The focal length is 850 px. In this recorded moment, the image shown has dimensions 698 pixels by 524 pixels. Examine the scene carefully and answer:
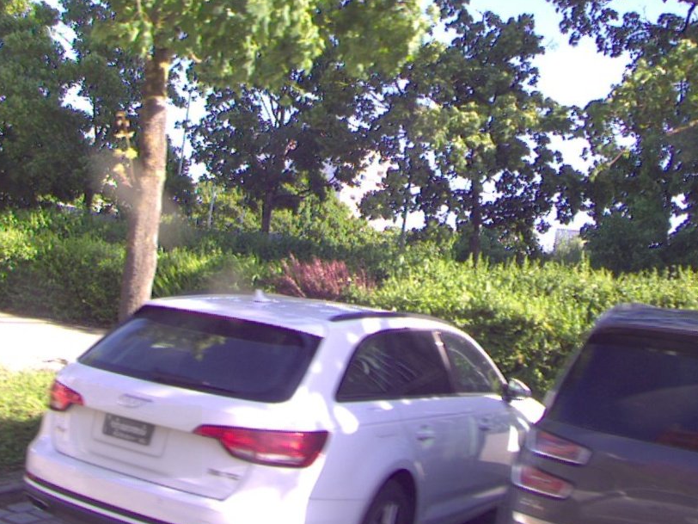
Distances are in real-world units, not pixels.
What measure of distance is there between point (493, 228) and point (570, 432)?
19039 mm

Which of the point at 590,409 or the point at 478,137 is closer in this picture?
the point at 590,409

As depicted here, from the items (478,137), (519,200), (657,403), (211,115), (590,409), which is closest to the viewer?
(590,409)

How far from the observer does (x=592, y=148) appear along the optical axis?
14.9 meters

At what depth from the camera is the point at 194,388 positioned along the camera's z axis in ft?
12.2

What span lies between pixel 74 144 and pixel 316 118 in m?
14.6

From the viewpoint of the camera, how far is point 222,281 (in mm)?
16281

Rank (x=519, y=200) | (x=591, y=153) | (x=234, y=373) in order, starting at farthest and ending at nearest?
(x=519, y=200), (x=591, y=153), (x=234, y=373)

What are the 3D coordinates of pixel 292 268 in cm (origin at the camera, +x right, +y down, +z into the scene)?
(-108, 14, 1623)

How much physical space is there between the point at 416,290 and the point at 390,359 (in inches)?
402

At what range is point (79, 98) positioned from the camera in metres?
26.7

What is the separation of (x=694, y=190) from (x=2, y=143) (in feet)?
99.6

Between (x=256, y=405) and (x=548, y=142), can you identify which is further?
(x=548, y=142)

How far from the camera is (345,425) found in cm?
382

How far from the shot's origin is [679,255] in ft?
125

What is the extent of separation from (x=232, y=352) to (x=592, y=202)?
1875 centimetres

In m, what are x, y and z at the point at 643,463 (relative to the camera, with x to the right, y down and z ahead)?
(1.03, 0.68, 2.96)

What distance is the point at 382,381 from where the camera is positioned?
14.3 ft

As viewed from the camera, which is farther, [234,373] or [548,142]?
[548,142]

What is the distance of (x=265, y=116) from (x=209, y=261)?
9.25 meters

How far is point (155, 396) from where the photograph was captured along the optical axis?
147 inches

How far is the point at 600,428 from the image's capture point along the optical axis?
3156mm

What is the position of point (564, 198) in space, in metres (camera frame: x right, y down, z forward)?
(4.93, -1.39, 19.67)
